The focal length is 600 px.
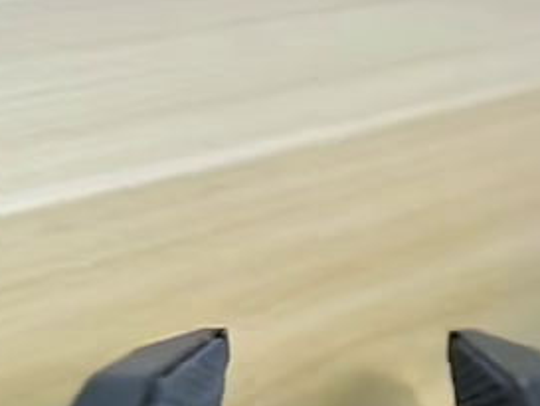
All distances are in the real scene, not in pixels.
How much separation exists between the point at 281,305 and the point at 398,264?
2.9 centimetres

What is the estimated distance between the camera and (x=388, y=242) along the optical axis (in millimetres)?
138

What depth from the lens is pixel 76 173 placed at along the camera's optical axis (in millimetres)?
154

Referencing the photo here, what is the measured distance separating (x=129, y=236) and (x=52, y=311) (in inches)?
0.96

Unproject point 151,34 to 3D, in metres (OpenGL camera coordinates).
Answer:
(-0.038, 0.053, -0.206)

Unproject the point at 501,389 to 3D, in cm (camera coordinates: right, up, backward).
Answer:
(2.9, -2.3, -7.0)

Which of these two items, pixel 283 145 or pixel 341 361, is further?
pixel 283 145

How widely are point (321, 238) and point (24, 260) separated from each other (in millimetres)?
64

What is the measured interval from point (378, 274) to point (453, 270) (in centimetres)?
1.8

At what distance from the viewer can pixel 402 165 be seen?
0.523ft

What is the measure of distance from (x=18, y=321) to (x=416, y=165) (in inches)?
4.02

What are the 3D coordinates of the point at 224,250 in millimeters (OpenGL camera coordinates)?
(-10, -11, -136)

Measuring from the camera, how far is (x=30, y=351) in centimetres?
11.5

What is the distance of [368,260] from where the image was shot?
13.4 cm

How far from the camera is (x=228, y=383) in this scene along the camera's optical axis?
0.11m

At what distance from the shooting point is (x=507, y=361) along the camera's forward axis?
0.242 feet

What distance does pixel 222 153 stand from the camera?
0.16 meters

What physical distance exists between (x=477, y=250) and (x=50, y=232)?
9.7 centimetres

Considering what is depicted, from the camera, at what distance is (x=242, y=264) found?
133mm
